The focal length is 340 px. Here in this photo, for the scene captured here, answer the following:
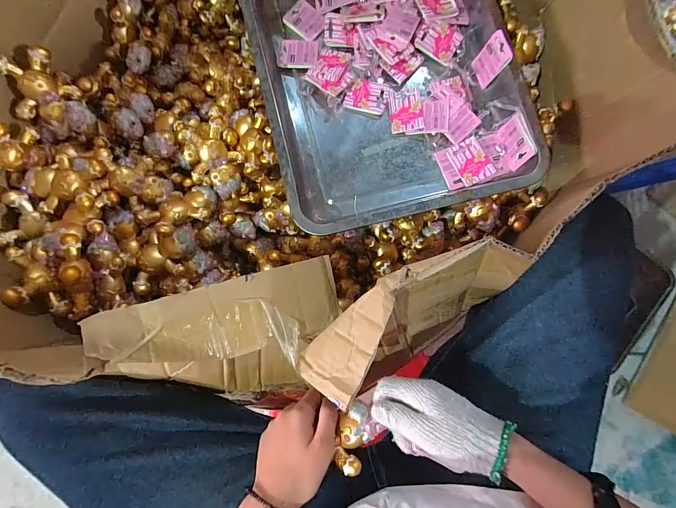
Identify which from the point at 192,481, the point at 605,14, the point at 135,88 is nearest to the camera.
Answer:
the point at 192,481

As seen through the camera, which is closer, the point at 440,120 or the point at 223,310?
the point at 223,310

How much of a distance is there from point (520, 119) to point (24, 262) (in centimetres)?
64.0

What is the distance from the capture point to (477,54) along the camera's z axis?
48.6cm

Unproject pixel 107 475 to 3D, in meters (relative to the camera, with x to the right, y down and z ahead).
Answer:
(-0.228, 0.219, 0.333)

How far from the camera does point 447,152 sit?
1.556ft

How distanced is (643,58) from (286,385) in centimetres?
55.8

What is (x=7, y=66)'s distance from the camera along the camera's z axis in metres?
0.435

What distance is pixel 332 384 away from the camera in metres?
0.338

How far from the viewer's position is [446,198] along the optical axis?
0.425m

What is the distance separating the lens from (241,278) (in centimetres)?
36.0

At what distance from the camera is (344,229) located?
1.357ft

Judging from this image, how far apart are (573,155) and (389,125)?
27.3 cm

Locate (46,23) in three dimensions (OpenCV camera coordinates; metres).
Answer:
(-0.429, -0.339, 0.497)

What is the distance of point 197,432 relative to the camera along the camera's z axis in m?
0.362

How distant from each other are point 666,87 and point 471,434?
1.284 feet

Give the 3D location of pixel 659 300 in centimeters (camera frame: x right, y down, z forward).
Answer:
(81.6, 11.8, 85.5)

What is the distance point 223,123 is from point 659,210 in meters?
1.129

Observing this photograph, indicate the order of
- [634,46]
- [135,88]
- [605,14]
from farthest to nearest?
1. [135,88]
2. [605,14]
3. [634,46]

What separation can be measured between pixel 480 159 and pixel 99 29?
63.8cm

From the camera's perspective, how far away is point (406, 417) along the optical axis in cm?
32.7

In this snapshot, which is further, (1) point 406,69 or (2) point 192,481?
(1) point 406,69

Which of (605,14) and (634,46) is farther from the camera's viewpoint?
(605,14)
